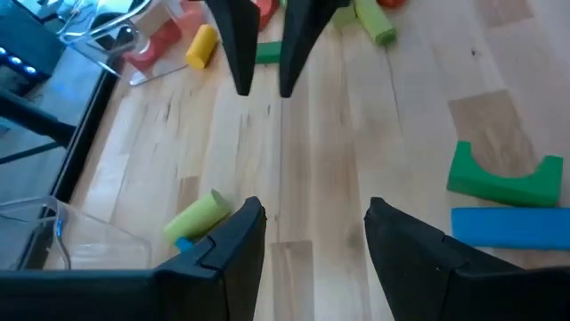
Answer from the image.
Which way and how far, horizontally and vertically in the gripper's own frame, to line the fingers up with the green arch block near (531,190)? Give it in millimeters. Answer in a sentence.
In the end effector's frame, pointing the fingers straight at the green arch block near (531,190) calls for a shift of 144 millimeters right and 23 millimeters down.
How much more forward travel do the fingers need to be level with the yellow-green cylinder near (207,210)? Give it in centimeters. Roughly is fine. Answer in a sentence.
Only counting the approach direction, the yellow-green cylinder near (207,210) is forward of the fingertip plane by 15 centimeters.
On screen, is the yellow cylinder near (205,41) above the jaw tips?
Yes.
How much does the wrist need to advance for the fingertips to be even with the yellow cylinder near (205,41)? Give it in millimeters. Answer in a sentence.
Looking down the gripper's axis, the fingertips are behind the yellow cylinder near (205,41) by 358 millimeters.
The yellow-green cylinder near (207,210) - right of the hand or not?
no
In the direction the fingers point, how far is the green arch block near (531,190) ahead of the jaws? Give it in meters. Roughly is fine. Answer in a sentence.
To be level with the green arch block near (531,190), the gripper must still advance 0.07 meters.
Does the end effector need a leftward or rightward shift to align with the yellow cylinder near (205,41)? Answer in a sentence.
Relative to the gripper, the yellow cylinder near (205,41) is on the left.
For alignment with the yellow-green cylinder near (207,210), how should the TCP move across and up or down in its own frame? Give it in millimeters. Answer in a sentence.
Aligning the claw with the yellow-green cylinder near (207,210) in the gripper's frame takes 88 millimeters left and 82 millimeters down.
